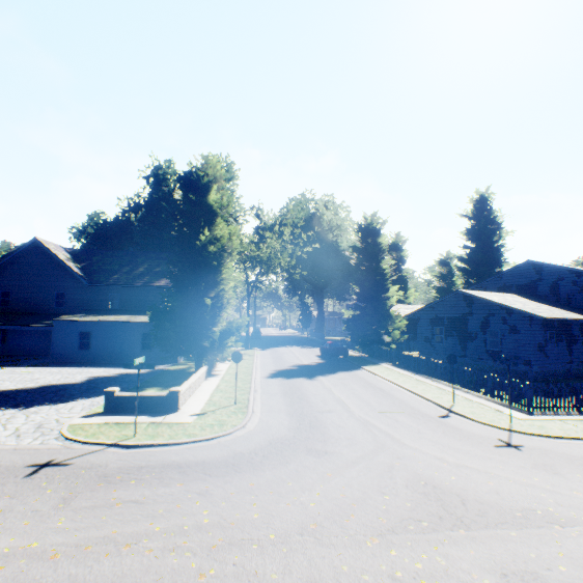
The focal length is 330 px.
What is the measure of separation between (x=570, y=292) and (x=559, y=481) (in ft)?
92.8

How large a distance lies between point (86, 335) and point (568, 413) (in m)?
32.2

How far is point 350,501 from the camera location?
23.9ft

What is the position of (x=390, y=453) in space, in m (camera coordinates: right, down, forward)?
(2.93, 4.81, 9.94)

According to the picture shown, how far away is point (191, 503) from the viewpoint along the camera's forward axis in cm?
706

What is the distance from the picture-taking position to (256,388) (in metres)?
18.9

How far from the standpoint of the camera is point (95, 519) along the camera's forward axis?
6473 mm

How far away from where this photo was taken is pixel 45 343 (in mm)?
31841

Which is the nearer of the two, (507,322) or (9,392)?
(9,392)

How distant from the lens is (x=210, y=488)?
7717 mm

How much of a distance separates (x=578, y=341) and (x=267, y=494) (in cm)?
2929

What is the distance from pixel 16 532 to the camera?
6026mm

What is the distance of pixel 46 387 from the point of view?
1783 cm

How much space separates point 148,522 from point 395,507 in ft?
16.3

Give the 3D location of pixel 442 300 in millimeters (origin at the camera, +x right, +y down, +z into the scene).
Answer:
(13522, 767, 29849)

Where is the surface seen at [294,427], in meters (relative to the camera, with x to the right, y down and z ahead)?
(0.09, 4.92, 12.08)

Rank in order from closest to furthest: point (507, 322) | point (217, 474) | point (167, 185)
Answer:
point (217, 474) → point (507, 322) → point (167, 185)

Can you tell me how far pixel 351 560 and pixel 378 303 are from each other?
30086 mm

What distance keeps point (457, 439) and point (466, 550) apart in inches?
238

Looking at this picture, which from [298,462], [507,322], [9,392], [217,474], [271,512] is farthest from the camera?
[507,322]

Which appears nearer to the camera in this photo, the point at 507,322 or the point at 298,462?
the point at 298,462

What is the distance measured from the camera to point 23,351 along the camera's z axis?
31.6 meters
